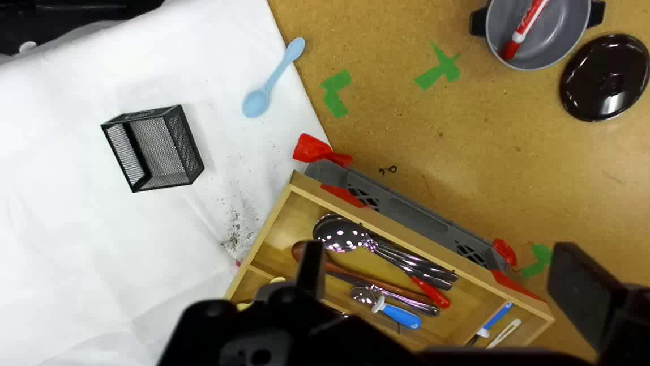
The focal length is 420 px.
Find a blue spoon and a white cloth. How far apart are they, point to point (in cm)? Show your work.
Blue spoon: pixel (270, 82), depth ≈ 62.3 cm
White cloth: pixel (68, 227), depth ≈ 75.8 cm
Offset in the image plane ≈ 45.8 cm
Depth offset = 75.8 − 62.3 = 13.5 cm
Total distance = √(offset in the image plane² + depth offset²) = √(45.8² + 13.5²) = 47.7 cm
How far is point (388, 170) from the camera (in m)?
0.690
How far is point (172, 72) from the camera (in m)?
0.625
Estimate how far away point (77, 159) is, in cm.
69.6
